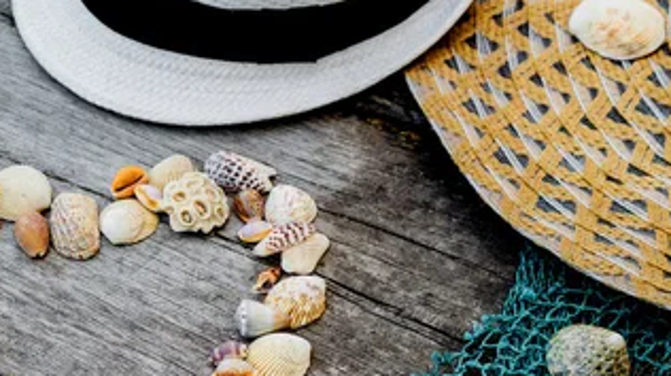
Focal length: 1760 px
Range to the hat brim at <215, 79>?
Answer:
98.3 cm
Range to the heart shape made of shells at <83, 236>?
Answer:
94.0 cm
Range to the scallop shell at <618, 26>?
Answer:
95.5 cm
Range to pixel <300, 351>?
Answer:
90.5 cm
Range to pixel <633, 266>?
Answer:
89.4 cm
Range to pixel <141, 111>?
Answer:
98.6 cm
